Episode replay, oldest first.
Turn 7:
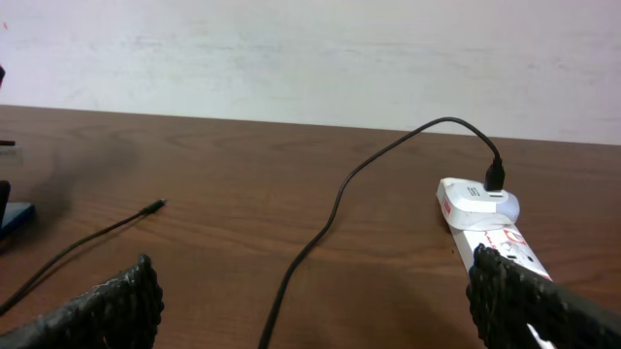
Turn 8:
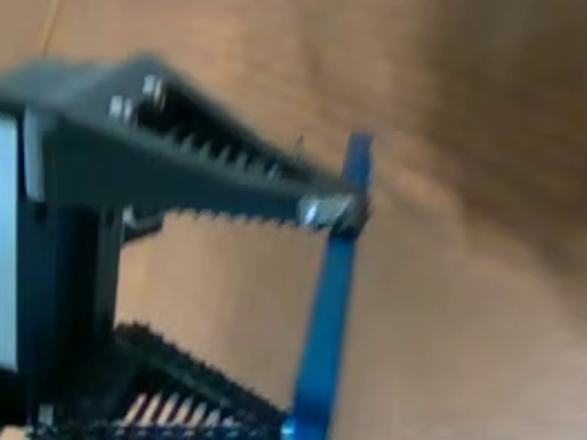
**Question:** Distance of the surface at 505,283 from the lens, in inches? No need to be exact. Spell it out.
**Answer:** Twelve inches

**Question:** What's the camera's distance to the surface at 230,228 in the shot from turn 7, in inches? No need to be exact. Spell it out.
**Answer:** Fourteen inches

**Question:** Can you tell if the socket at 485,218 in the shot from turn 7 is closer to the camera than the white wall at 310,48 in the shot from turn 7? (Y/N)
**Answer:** Y

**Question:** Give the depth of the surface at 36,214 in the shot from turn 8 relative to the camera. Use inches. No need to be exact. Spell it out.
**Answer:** Seven inches

